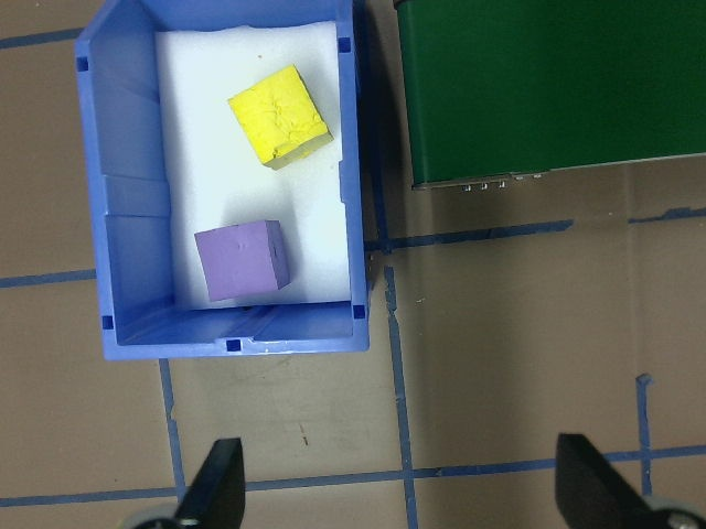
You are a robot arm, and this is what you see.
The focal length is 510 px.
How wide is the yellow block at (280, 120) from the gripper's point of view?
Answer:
0.058 m
